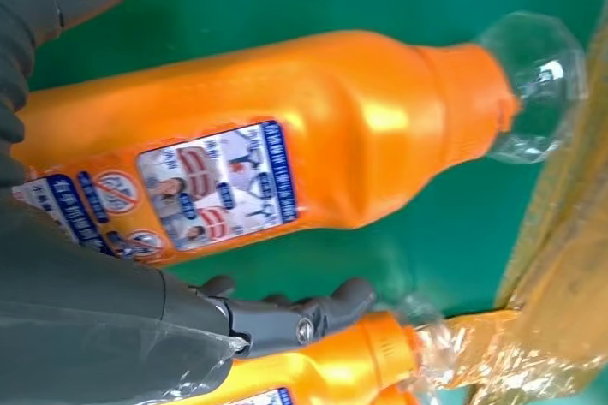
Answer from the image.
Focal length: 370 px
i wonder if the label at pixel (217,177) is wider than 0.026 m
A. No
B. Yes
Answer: B
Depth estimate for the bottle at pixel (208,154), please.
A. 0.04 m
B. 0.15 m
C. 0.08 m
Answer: B
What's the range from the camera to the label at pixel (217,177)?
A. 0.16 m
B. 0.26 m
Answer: A
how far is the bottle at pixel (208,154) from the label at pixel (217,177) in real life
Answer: 0.01 m.
